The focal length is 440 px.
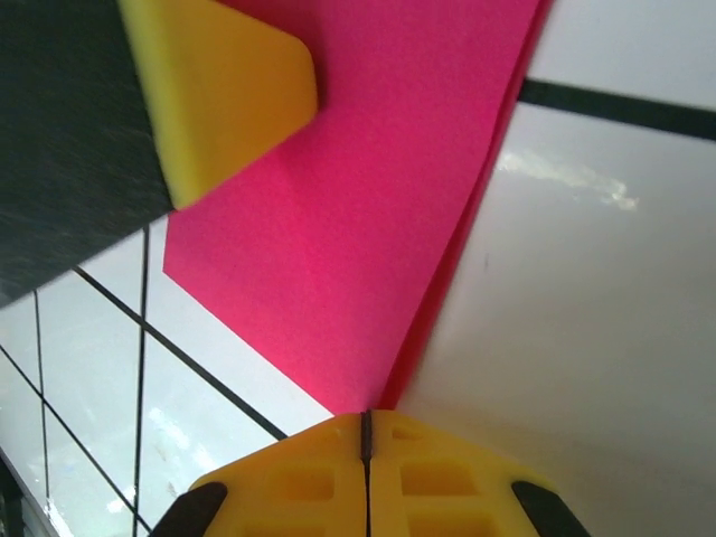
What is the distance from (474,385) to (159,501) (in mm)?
160

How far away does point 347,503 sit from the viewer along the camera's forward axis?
0.059 metres

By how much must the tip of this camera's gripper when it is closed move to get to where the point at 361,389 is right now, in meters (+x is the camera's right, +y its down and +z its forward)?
(-0.001, -0.007, 0.012)

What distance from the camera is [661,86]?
62 millimetres

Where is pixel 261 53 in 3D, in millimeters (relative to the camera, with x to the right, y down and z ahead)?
(-17, -40, 79)

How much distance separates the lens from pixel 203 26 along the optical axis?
0.069m

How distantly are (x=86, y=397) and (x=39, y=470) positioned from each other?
12.2cm

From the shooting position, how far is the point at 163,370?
0.160 meters

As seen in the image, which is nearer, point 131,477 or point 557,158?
point 557,158

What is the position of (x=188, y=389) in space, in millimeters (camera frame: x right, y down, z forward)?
(-59, 40, 153)

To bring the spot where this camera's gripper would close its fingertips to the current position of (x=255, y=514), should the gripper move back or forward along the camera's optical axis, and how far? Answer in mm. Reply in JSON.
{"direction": "back", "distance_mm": 35}

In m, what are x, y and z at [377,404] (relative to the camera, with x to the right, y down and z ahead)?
(0.005, 0.030, 0.103)

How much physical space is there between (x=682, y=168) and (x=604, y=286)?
0.066ft

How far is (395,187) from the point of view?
0.294 feet

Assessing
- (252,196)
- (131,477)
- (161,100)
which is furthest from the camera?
(131,477)

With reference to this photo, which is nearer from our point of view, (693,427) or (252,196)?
(693,427)

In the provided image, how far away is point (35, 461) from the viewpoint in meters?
0.283

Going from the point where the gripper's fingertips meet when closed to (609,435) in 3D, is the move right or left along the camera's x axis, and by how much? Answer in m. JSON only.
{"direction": "right", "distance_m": 0.041}

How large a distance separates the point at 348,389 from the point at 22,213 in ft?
0.243

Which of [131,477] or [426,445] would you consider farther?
[131,477]

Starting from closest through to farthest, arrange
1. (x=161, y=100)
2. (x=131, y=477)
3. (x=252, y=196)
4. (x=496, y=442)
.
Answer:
(x=161, y=100)
(x=496, y=442)
(x=252, y=196)
(x=131, y=477)

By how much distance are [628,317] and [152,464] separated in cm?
18.4

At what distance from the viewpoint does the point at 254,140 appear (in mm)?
81

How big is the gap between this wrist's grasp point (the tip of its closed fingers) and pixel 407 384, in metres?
0.014

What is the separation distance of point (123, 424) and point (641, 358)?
0.646 ft

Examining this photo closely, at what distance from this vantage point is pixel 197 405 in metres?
0.151

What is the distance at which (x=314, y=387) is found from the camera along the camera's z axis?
0.377ft
